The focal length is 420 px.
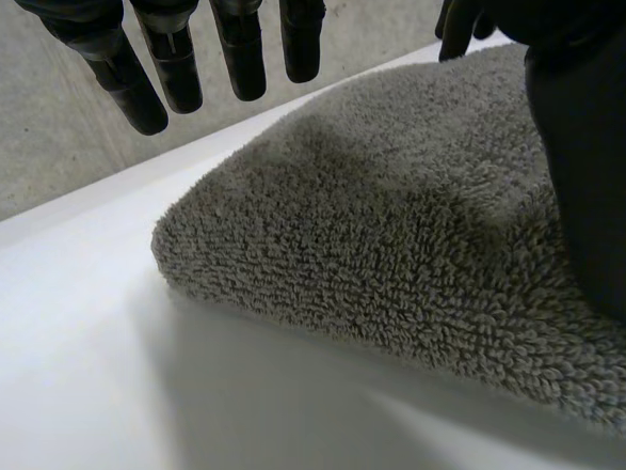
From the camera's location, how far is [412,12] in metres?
0.778

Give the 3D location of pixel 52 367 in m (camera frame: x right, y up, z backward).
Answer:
(-0.110, -0.056, -0.176)

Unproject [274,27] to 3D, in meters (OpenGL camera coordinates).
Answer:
(-0.059, 0.318, -0.642)

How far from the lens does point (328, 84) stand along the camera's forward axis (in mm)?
720

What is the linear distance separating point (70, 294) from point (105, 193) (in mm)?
257

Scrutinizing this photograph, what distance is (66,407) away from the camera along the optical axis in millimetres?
150

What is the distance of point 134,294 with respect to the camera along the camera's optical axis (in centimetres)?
21.6

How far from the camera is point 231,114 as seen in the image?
0.641m

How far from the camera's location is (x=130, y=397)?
14.5 cm

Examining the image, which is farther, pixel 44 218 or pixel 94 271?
pixel 44 218

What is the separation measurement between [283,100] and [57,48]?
0.315 metres

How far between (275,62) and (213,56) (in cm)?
10.1

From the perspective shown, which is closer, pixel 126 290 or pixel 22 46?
pixel 126 290

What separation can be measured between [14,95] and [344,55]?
49.1cm

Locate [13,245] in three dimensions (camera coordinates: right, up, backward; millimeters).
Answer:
(-276, -9, -383)

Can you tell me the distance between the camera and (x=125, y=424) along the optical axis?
135 mm

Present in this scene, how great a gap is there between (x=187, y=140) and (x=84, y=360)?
0.487 m

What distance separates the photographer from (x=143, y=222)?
1.053 ft

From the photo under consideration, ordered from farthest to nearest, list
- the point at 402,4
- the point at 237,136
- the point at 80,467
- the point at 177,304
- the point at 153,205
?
1. the point at 402,4
2. the point at 237,136
3. the point at 153,205
4. the point at 177,304
5. the point at 80,467

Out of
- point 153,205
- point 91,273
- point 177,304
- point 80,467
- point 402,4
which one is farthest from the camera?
point 402,4

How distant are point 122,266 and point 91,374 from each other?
102mm

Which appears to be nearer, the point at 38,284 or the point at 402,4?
the point at 38,284

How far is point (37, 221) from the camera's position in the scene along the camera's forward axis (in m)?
0.443
